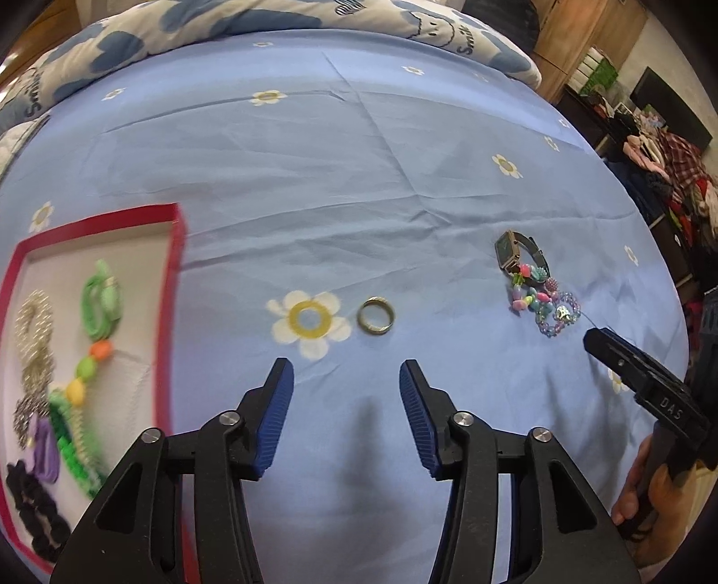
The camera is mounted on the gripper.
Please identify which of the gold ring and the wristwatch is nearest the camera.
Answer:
gold ring
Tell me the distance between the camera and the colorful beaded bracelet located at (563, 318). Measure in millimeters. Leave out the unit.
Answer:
204
